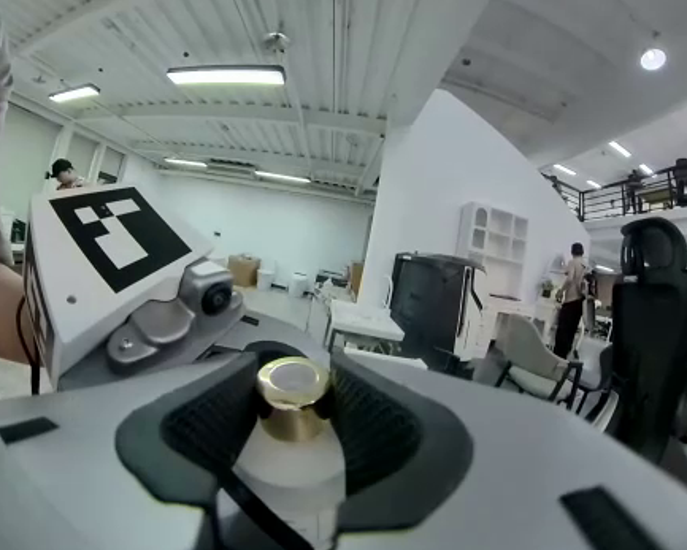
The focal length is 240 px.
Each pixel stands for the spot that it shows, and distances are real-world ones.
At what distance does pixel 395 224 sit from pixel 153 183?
6148 millimetres

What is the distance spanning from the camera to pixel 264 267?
221.77 inches

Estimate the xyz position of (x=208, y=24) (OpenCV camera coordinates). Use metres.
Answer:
(-0.993, -2.016, 1.101)

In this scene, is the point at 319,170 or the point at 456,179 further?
the point at 319,170

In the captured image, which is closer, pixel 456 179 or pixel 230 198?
pixel 456 179

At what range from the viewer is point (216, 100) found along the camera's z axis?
2.31 m

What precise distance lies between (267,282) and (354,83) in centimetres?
460.0

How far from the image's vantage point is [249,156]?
4.05 m

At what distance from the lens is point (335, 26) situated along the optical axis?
1231 millimetres

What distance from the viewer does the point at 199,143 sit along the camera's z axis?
3.81 m

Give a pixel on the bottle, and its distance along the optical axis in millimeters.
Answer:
(292, 425), 89 millimeters

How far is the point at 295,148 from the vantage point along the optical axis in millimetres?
3713

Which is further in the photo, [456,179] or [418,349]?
[456,179]

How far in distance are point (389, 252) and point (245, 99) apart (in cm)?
250.0

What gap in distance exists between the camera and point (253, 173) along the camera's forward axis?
4873mm

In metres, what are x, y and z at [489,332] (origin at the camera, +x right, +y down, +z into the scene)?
(1.737, 0.700, 2.754)

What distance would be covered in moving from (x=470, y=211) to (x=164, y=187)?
22.748ft

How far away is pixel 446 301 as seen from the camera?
1.89m
